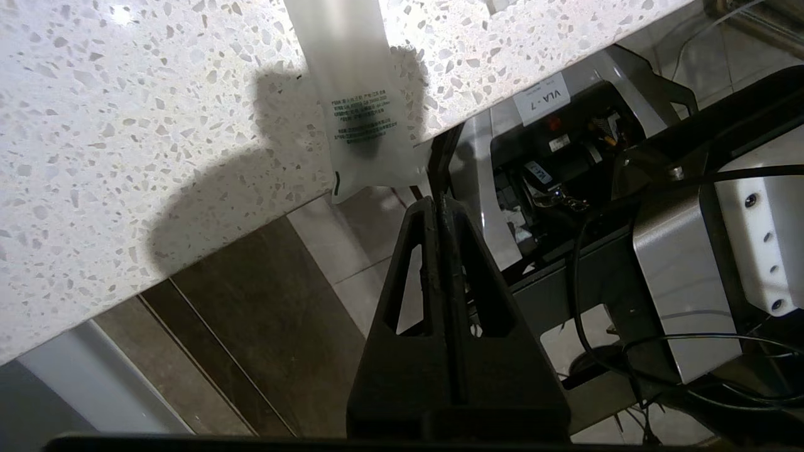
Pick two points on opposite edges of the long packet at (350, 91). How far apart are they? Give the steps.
Real span ≈ 3.2 cm
Opposite edges: (320, 99), (399, 80)
Span in the image = √((399 − 320)² + (99 − 80)²) = 81 px
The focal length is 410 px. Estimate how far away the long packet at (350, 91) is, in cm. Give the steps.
Distance = focal length × real span ÷ span in the image = 410 × 3.2 ÷ 81 = 16.2 cm
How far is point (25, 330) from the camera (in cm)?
18.6
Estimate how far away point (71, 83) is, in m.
0.15
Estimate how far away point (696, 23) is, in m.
0.95
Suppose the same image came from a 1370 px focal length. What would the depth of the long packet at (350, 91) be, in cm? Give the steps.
Distance = focal length × real span ÷ span in the image = 1370 × 3.2 ÷ 81 = 54.1 cm
